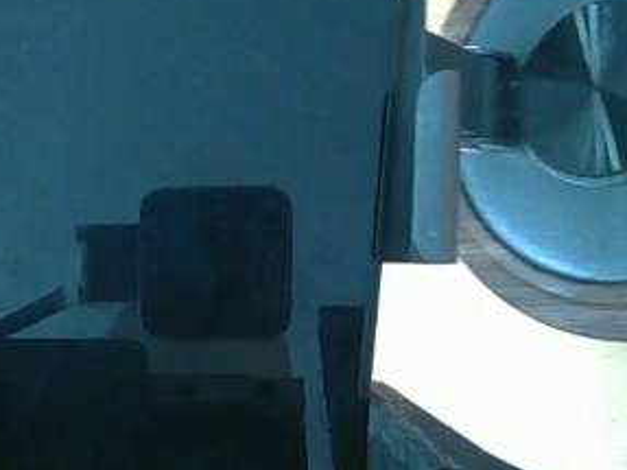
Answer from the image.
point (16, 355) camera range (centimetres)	12.3
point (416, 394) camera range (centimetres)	22.8
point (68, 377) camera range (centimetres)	12.4
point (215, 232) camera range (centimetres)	12.7
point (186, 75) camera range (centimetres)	12.7
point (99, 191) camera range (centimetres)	12.5
